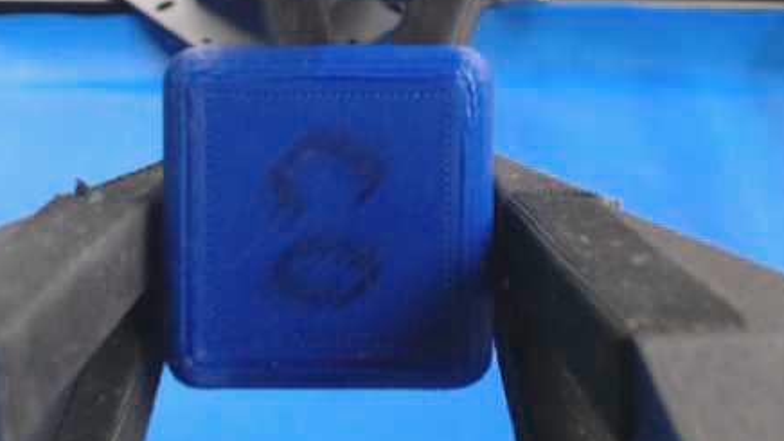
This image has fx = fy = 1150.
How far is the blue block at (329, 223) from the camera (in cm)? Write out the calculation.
Physical span ≈ 4.3 cm
Endpoints: (329, 47), (329, 387)
Span in pixels = 387 - 47 = 340 px
Depth = focal length × physical span / span in pixels = 1150 × 4.3 / 340 = 14.5 cm
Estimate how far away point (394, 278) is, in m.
0.144
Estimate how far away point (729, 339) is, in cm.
9.1
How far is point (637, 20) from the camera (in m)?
0.640
